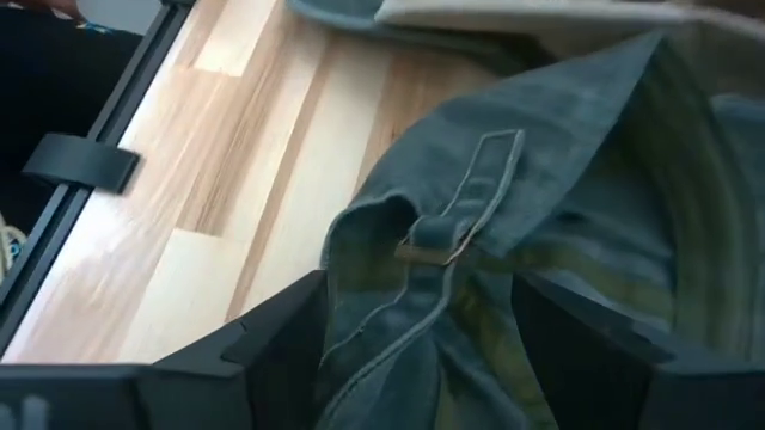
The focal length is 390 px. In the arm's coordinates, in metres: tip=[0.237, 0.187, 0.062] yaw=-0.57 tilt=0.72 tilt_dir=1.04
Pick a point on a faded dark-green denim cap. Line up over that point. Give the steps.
Faded dark-green denim cap: pixel (562, 227)
Going straight down, the gripper lands at: (416, 297)
Offset right in the image ≈ 0.077 m
Offset up in the image ≈ 0.043 m
Image right, in the arm's axes = (cos(yaw), sin(yaw)) = (cos(-0.57), sin(-0.57)) = (0.842, -0.540)
Image up, in the arm's axes = (-sin(yaw), cos(yaw)) = (0.540, 0.842)
Move = offset right * image right + offset up * image up = 0.077 * (0.842, -0.540) + 0.043 * (0.540, 0.842) = (0.088, -0.005) m
New position = tip + move = (0.237, 0.187) + (0.088, -0.005) = (0.325, 0.182) m
Distance to move = sqrt(0.088^2 + (-0.005)^2) = 0.088 m
Lined up to begin with (within 0.02 m)? 0.088 >= 0.02, so no
